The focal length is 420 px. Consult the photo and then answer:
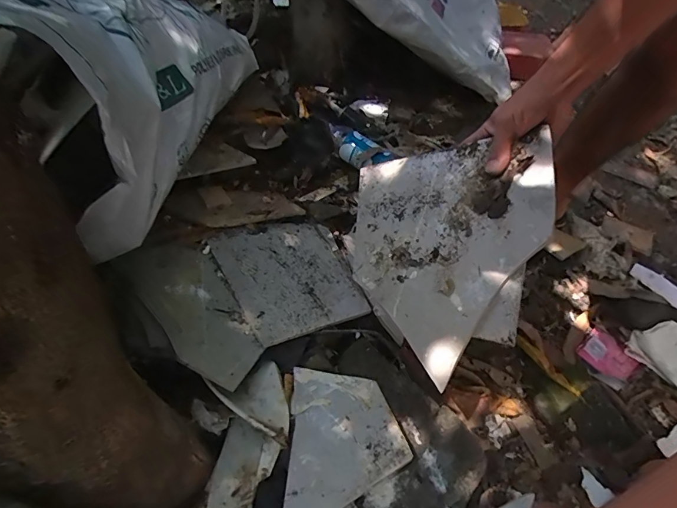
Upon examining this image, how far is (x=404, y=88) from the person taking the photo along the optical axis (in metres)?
1.151

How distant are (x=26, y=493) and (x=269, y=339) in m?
0.316

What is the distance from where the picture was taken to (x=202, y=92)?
2.554ft

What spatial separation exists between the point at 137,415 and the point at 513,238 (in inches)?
17.44

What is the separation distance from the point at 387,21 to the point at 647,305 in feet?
2.655

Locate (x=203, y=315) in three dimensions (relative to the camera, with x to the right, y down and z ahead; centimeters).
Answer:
(-20.3, 9.2, 62.4)

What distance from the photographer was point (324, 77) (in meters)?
1.153

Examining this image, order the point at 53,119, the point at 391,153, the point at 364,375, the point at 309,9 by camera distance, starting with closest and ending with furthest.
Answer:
1. the point at 53,119
2. the point at 364,375
3. the point at 391,153
4. the point at 309,9

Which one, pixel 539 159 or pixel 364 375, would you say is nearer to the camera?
pixel 539 159

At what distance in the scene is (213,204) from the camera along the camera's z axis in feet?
2.667

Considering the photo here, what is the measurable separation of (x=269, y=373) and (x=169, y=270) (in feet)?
0.792

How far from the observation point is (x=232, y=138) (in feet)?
2.951

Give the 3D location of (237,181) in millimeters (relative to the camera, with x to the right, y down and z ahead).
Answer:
(-217, -157, 899)

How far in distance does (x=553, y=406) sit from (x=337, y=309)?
365 millimetres

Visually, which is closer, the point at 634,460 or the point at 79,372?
the point at 79,372

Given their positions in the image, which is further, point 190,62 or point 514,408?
point 190,62

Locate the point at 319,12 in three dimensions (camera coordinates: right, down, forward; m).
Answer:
(-0.051, -0.652, 1.125)

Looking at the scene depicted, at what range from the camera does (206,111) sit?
794mm

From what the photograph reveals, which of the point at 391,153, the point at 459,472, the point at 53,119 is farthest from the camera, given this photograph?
the point at 391,153

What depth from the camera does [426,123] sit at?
43.98 inches

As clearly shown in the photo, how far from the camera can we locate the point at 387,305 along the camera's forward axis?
574 mm

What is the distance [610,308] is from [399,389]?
1.591 ft

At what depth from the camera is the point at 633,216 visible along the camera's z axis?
97.2cm
